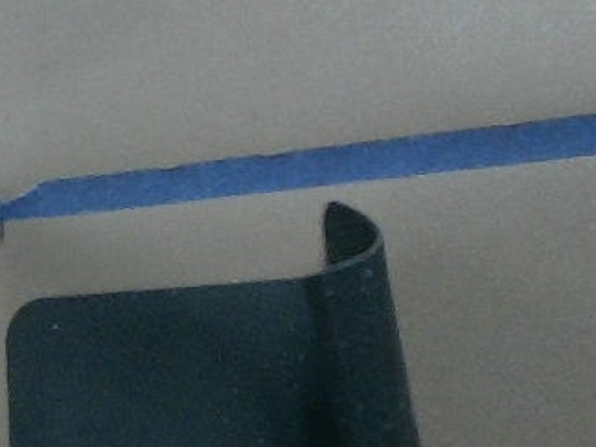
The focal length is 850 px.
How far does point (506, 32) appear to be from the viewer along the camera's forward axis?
20.9 centimetres

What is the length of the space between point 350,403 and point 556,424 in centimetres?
4.9

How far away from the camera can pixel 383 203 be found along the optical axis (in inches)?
8.40

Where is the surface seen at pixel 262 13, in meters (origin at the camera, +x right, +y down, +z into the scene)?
(-0.010, -0.055, 0.221)

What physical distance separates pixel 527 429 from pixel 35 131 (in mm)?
148

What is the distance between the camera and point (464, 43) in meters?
0.211

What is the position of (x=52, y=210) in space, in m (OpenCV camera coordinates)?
(-0.066, -0.004, 0.231)

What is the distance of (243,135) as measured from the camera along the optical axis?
0.725 ft

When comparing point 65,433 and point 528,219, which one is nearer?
point 528,219

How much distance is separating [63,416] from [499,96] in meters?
0.138

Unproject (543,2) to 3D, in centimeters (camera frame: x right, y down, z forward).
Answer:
(6.1, -5.5, 20.7)

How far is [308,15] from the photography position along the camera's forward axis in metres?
0.219

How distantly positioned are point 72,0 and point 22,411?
0.362ft

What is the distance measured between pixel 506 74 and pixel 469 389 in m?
0.077

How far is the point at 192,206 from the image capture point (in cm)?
22.3

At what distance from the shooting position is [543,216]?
20.6cm

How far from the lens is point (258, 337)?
217 millimetres

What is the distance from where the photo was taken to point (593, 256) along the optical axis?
204mm

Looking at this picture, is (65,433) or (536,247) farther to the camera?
(65,433)

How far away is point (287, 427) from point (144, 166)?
7.6 cm
